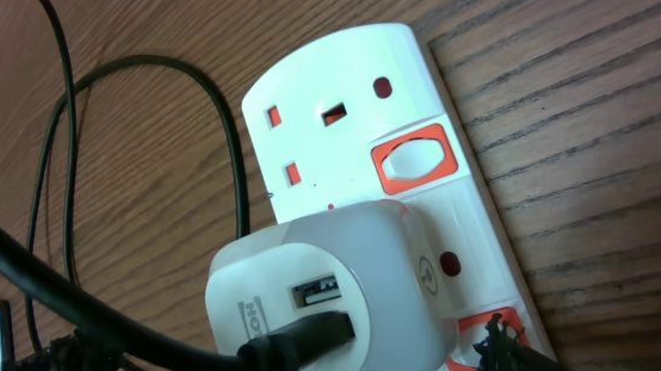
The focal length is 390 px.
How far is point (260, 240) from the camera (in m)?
0.11
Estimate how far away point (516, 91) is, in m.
0.12
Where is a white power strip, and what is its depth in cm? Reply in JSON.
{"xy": [359, 140], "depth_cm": 12.0}
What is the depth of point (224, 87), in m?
0.19
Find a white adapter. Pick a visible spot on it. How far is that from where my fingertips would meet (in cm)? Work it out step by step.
Where the fingertips would meet: pixel (295, 352), depth ≈ 9.5 cm
White adapter: pixel (343, 260), depth ≈ 8.7 cm
Forward = object depth − fingertip depth = 8.7 − 9.5 = -0.8 cm
Right of the fingertips ≈ 1.1 cm
Down from the fingertips ≈ -2.4 cm
Distance = √(forward² + right² + down²) = √((-0.8)² + 1.1² + (-2.4)²) = 2.8 cm
